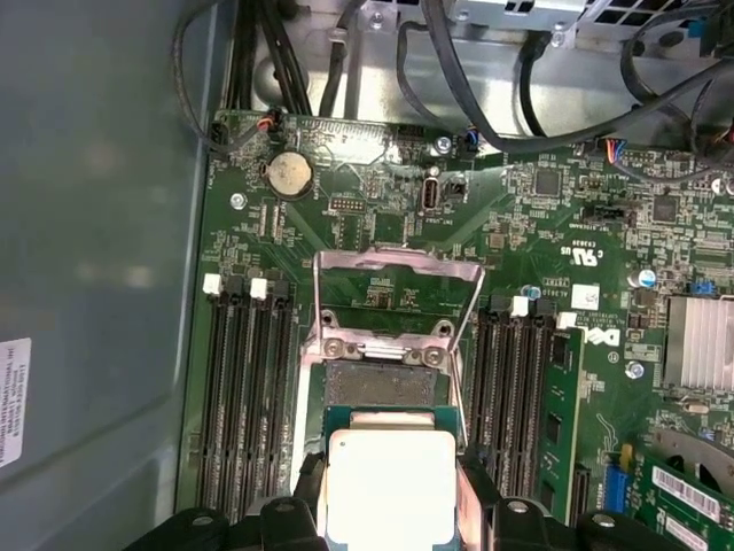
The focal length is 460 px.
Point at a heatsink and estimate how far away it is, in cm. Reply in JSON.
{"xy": [700, 355], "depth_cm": 20.7}
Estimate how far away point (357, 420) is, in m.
0.155
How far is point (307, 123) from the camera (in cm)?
21.8
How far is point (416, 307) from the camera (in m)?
0.217
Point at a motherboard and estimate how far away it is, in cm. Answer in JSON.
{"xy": [375, 224], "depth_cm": 21.8}
